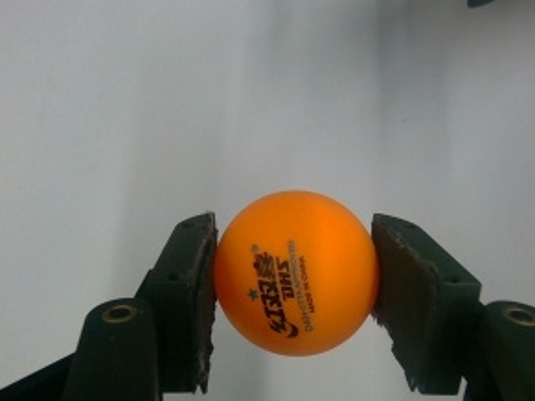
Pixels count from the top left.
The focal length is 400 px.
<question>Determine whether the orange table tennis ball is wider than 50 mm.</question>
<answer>Nope.</answer>
